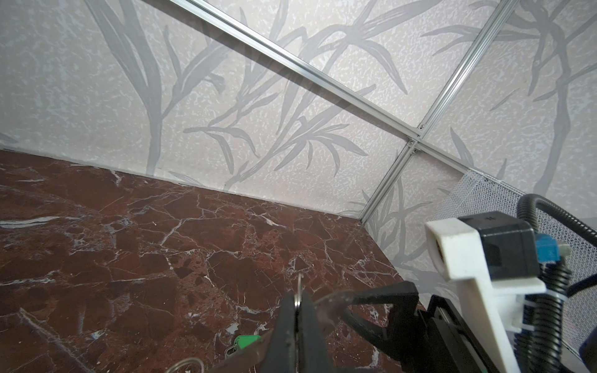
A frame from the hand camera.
how far between the spot at pixel x=138, y=154 and the spot at pixel x=308, y=305
Options: 0.279 m | 0.635 m | 0.421 m
0.635 m
how far the spot at pixel x=127, y=356 from the spot at pixel x=92, y=40
Options: 0.121 m | 1.115 m | 0.532 m | 0.253 m
0.532 m
Give the depth of the spot at pixel x=138, y=154 relative to the camera.
Options: 0.335 m | 0.545 m
0.545 m
how far past the spot at pixel x=92, y=40 is the spot at pixel x=517, y=48, depth-wise
Options: 0.093 m | 0.197 m | 0.415 m | 0.876 m
0.197 m
